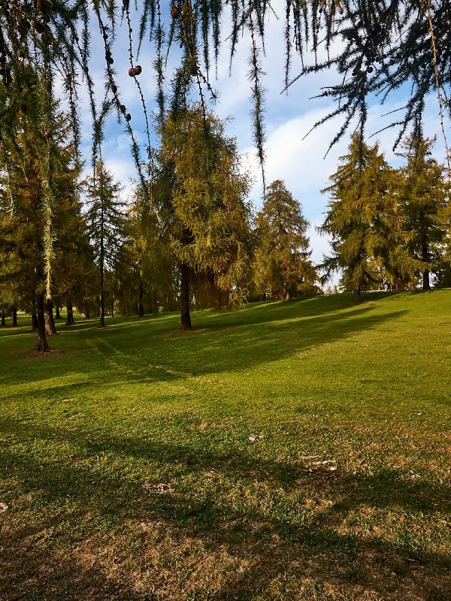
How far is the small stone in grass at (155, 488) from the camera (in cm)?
409.4
